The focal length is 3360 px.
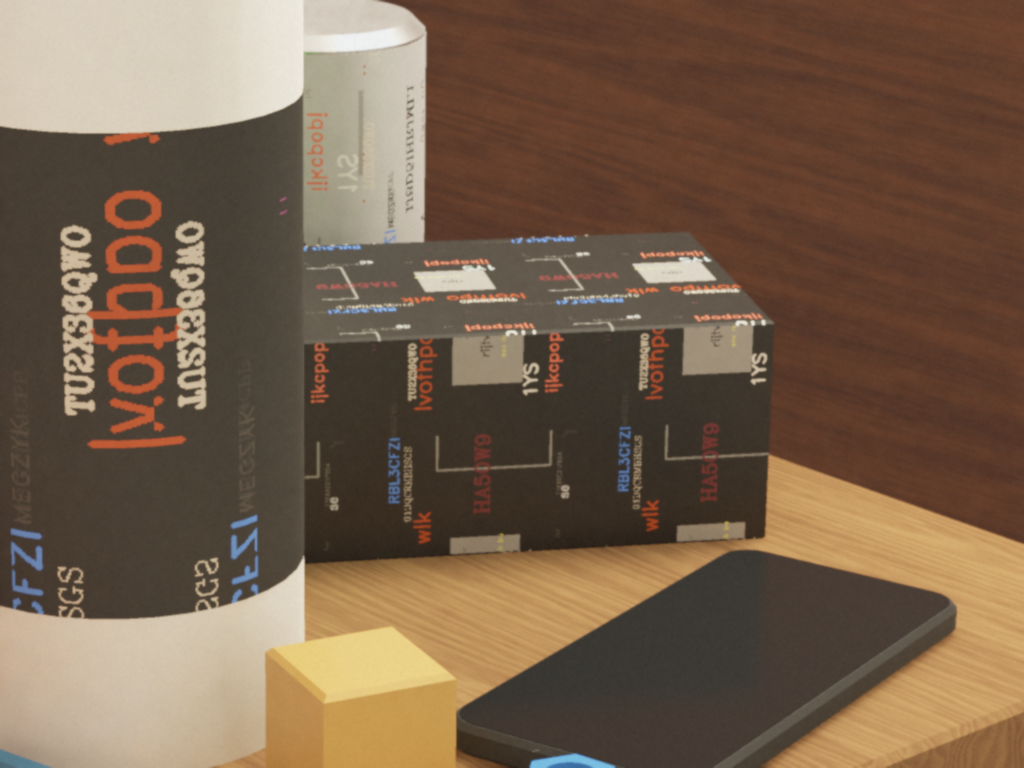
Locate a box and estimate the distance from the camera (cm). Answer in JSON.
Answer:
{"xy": [530, 397], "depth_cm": 91.8}

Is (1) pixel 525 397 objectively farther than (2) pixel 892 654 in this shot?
Yes

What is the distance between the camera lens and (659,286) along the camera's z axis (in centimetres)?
95.6

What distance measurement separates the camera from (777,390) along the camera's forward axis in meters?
1.436

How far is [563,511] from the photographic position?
930 mm

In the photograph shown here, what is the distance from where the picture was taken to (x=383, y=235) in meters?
1.019

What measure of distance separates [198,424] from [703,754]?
141mm

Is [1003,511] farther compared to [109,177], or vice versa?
[1003,511]

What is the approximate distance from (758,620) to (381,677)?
0.457ft

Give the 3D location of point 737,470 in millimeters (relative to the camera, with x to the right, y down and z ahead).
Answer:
(63, 24, 937)

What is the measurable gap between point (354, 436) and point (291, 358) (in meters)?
0.127

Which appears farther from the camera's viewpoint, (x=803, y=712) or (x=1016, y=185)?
(x=1016, y=185)

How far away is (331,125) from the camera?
3.284 feet

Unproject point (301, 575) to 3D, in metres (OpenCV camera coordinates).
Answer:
(-0.051, 0.046, 0.813)

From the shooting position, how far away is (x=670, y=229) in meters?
1.466

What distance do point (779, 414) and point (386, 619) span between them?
1.889 ft

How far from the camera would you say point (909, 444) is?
1384 mm

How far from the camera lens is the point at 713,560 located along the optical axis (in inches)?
35.66
